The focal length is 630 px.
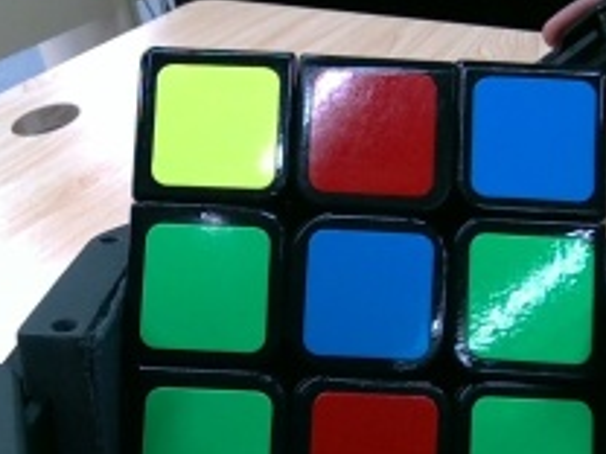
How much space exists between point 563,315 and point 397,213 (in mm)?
25

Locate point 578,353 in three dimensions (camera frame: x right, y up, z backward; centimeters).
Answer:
(3.5, -1.6, -8.1)

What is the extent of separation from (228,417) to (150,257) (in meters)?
0.02

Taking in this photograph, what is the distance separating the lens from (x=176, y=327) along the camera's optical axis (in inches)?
3.17

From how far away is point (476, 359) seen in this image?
8.0cm

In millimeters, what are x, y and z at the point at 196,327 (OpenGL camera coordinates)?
(-14, -13, -80)

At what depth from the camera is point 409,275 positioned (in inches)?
3.19

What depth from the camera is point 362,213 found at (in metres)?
0.08

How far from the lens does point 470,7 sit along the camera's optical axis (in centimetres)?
116.4

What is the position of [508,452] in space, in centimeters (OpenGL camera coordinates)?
(2.5, -2.8, -7.8)

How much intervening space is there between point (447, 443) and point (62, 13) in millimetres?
1877

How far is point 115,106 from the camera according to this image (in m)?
0.45

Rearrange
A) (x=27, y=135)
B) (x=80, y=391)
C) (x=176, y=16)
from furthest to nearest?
1. (x=176, y=16)
2. (x=27, y=135)
3. (x=80, y=391)

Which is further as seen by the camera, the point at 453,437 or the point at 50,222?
the point at 50,222

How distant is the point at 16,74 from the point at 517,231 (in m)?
1.80

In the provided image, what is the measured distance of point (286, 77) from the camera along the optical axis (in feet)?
0.28

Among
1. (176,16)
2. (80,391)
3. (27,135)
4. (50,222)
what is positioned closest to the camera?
(80,391)

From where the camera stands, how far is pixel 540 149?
83 millimetres

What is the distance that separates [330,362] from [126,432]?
0.090ft

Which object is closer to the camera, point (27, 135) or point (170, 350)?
point (170, 350)

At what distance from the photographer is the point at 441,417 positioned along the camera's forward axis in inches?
3.10

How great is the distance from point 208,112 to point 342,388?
4.0 centimetres
